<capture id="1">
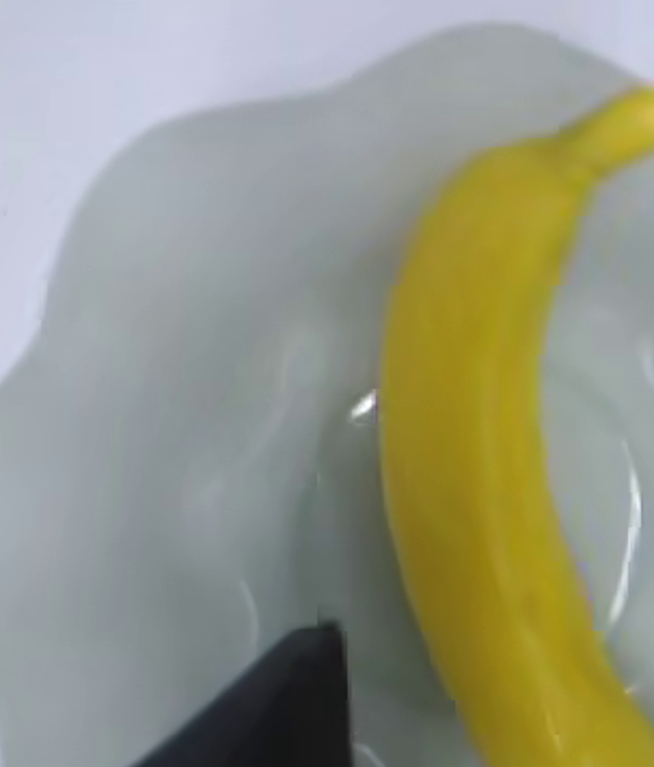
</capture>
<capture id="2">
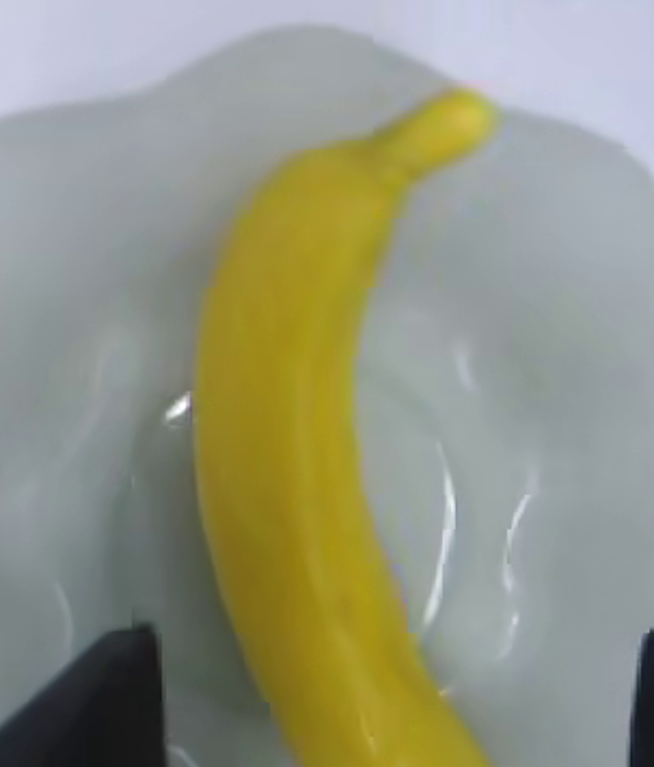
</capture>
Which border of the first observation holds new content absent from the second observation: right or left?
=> left
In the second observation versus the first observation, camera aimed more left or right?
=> right
